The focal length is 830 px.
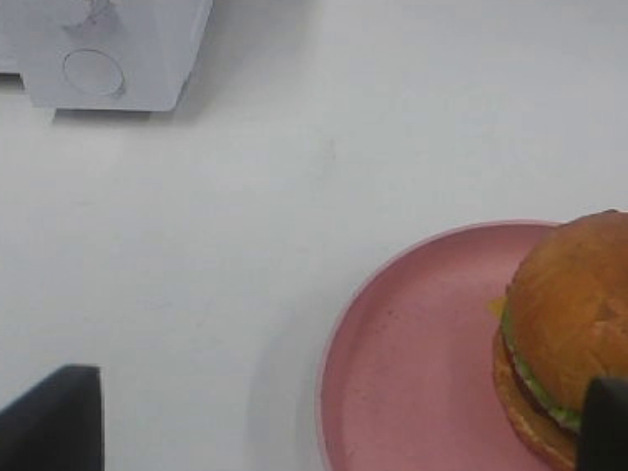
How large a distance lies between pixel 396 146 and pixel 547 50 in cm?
15.0

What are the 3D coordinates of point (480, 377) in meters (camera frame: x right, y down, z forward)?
(0.080, 0.068, 0.398)

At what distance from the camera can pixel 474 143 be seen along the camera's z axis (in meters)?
0.520

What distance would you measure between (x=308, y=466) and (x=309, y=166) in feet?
0.655

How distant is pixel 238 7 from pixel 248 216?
0.224 metres

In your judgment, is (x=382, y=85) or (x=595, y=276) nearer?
(x=595, y=276)

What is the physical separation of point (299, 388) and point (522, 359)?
118mm

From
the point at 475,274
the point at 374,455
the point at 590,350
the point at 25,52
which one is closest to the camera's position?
the point at 590,350

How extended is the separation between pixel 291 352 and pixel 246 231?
89 millimetres

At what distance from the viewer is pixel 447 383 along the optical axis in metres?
0.396

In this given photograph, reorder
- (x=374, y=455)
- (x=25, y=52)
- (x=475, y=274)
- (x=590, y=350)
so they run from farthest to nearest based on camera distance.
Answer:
(x=25, y=52) → (x=475, y=274) → (x=374, y=455) → (x=590, y=350)

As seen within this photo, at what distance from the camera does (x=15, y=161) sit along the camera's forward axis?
1.734ft

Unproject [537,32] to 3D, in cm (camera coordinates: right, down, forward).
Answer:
(16.3, -14.9, 59.9)

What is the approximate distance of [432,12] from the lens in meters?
0.623

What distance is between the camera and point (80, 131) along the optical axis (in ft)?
1.793

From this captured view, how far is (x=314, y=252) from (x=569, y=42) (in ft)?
0.873

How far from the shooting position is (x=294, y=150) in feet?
1.717

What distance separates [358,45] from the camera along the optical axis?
23.52 inches

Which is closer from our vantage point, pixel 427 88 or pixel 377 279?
pixel 377 279

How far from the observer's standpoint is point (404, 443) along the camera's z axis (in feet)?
1.234

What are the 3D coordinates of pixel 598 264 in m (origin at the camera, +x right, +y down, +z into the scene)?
(0.109, 0.011, 0.315)

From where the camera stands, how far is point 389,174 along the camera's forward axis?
1.653ft
